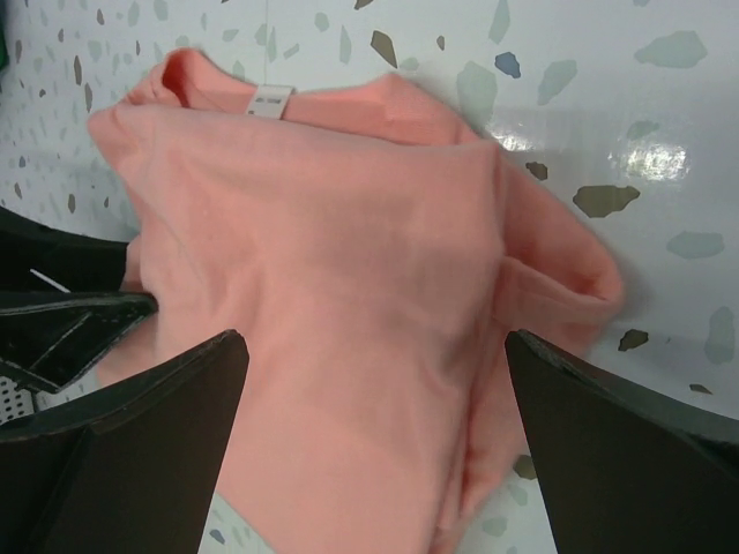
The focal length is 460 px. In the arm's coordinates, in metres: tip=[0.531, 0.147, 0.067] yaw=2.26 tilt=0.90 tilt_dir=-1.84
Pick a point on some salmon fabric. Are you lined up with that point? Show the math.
Salmon fabric: pixel (367, 239)
Going straight down, the gripper lands at: (423, 319)
Gap right in the picture ≈ -0.026 m
Gap up in the picture ≈ 0.029 m
Picture right, in the arm's axes = (cos(yaw), sin(yaw)) = (cos(2.26), sin(2.26)) = (-0.636, 0.772)
Picture up, in the arm's axes = (-sin(yaw), cos(yaw)) = (-0.772, -0.636)
Move = gap right × picture right + gap up × picture up = -0.026 × (-0.636, 0.772) + 0.029 × (-0.772, -0.636) = (-0.006, -0.039) m
Goal = tip + move = (0.531, 0.147) + (-0.006, -0.039) = (0.525, 0.108) m
Distance to move = √((-0.006)² + (-0.039)²) = 0.039 m
Lined up (within 0.02 m)? 0.039 ≥ 0.02, so no
